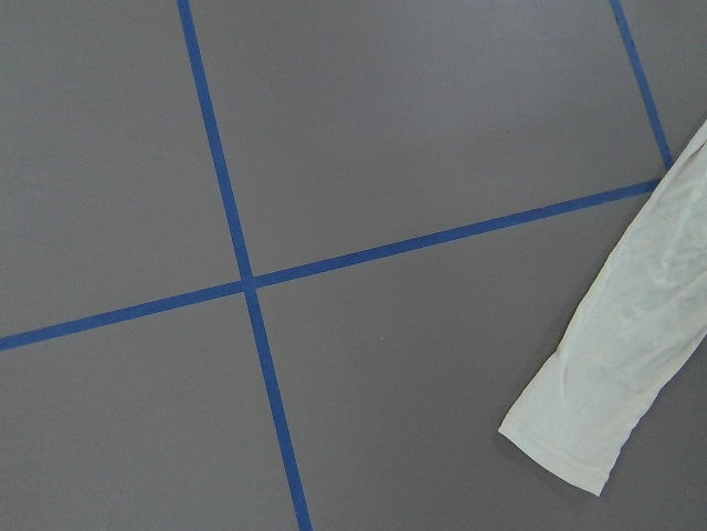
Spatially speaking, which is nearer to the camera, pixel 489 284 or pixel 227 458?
pixel 227 458

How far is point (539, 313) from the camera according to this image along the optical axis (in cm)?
44.5

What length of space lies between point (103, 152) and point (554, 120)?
0.397 meters

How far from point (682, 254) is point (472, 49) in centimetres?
26.5

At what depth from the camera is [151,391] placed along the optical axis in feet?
1.337

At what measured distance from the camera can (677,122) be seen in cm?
48.3

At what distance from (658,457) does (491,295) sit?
0.198 metres

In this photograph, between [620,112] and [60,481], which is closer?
[60,481]

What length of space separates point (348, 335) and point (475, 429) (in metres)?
0.131

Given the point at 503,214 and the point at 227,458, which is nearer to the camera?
the point at 227,458

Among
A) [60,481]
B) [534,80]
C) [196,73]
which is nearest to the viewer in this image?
[60,481]

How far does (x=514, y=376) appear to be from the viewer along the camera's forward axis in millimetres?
435

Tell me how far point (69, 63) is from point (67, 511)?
1.195 ft

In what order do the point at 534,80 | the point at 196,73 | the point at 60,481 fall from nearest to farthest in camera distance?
the point at 60,481 → the point at 196,73 → the point at 534,80

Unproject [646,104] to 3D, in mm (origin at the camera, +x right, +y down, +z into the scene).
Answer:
(275, -154, 482)

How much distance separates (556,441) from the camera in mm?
425

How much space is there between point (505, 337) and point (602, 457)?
0.409 ft

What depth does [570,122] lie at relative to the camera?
1.550 ft

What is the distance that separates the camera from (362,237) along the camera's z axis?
0.440 meters

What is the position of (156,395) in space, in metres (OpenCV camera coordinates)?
(-0.157, 0.101, 0.407)

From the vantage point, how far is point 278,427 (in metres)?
0.413

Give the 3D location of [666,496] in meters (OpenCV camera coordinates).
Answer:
(0.265, 0.193, 0.433)

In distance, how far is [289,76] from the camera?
0.453 m
